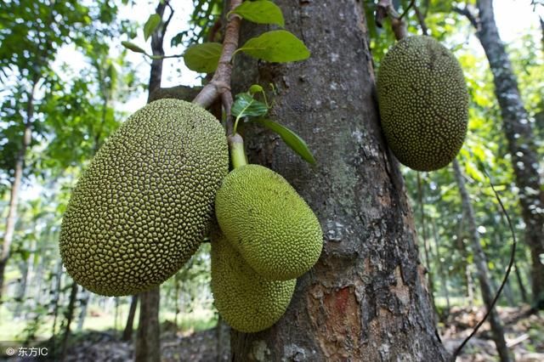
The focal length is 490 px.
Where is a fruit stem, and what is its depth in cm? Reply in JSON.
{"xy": [237, 150], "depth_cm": 93.7}
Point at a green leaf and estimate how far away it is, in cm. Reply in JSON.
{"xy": [276, 47], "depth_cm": 96.6}
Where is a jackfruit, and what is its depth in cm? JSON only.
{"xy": [144, 200], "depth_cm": 77.3}
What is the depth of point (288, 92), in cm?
101.5
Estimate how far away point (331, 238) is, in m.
0.863
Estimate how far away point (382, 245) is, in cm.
88.3
